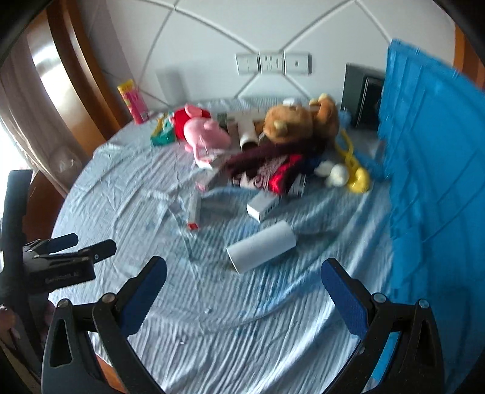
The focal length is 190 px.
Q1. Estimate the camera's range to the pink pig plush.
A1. Roughly 38 cm.

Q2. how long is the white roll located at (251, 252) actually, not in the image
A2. It's about 10 cm long.

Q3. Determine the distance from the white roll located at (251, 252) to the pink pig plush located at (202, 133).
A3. My estimate is 27 cm.

